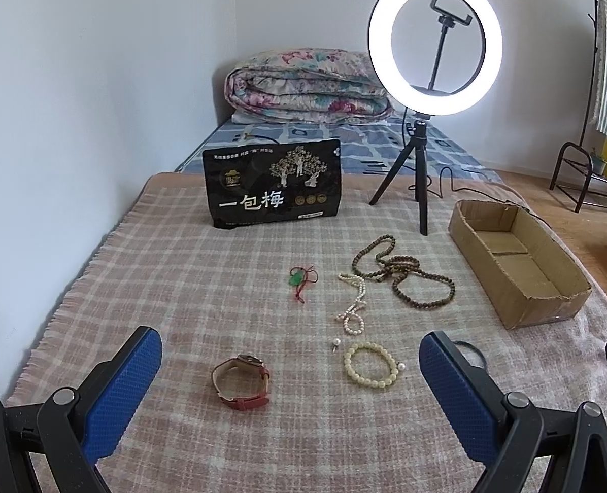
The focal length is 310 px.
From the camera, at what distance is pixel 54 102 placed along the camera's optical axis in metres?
0.322

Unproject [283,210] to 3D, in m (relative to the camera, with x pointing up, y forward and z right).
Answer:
(0.065, 0.556, -0.036)

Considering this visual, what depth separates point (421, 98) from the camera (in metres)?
0.457

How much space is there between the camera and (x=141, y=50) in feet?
1.787

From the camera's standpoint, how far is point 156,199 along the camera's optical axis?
24.86 inches

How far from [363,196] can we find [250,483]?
576 millimetres

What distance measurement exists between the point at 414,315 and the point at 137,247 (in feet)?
1.484

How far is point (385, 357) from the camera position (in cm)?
33.2

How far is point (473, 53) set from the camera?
1.427 metres

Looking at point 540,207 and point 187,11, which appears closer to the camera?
point 187,11

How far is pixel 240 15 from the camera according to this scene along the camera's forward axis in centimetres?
135.5

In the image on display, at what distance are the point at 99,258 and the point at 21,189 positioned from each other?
19.3cm

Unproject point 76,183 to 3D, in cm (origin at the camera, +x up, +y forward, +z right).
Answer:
(10.5, 41.4, -37.6)

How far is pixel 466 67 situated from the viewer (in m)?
1.485

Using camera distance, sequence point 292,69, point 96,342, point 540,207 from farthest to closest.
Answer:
point 540,207 → point 292,69 → point 96,342

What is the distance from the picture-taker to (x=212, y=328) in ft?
1.186

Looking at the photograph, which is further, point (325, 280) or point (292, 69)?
point (292, 69)

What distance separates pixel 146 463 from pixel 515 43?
94.20 inches

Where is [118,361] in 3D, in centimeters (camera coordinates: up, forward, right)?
(-3.6, 7.9, -5.6)

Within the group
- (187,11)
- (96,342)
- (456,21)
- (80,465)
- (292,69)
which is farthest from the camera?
(292,69)

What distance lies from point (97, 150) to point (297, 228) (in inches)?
15.80

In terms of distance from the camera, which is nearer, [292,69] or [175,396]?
[175,396]

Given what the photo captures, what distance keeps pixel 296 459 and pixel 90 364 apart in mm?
265
